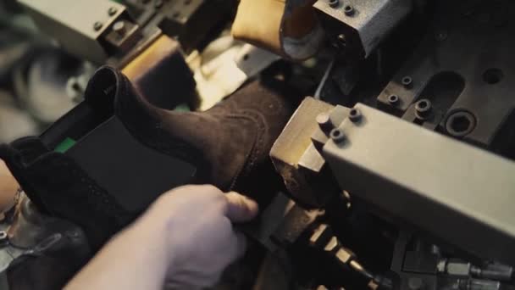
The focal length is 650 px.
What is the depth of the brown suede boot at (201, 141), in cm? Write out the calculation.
Edges: (87, 84), (273, 142)
Physical size ≈ 29.3 cm
Apparent size = √((273 − 87)² + (142 − 84)²) = 195 px
Distance from the camera = focal length × physical size / apparent size = 650 × 29.3 / 195 = 97.7 cm
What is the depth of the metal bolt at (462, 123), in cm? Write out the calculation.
Edges: (444, 123), (476, 123)
Physical size ≈ 3.9 cm
Apparent size = 476 − 444 = 32 px
Distance from the camera = focal length × physical size / apparent size = 650 × 3.9 / 32 = 79.2 cm
